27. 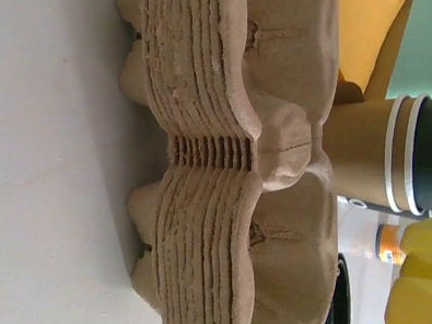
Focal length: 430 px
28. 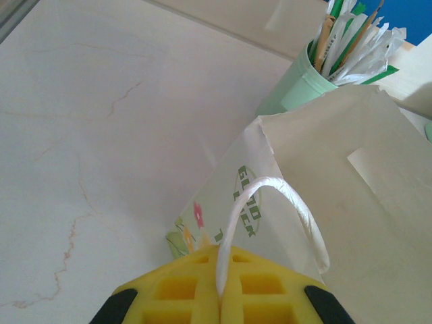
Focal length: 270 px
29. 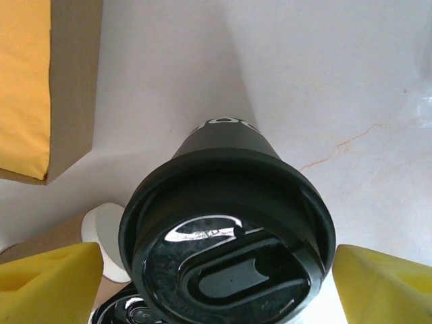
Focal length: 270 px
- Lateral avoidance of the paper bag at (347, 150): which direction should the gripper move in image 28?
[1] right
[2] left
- 2
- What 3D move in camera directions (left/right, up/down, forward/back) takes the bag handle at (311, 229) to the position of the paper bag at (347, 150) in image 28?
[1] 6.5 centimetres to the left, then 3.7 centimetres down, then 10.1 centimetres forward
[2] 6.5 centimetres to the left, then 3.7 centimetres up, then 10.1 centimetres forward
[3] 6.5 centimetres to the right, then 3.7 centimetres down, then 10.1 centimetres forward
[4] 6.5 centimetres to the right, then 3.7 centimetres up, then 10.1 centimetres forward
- 4
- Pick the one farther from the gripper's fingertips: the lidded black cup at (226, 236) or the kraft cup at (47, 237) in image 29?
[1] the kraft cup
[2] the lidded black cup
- 1
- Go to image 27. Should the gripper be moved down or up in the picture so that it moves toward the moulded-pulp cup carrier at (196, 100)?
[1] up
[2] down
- 1
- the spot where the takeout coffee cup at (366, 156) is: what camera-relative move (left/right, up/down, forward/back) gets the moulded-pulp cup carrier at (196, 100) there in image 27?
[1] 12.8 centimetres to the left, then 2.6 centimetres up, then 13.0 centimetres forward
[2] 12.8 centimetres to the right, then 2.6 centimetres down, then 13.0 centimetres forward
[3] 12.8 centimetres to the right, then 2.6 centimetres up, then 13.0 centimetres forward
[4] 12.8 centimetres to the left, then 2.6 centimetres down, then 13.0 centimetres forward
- 2
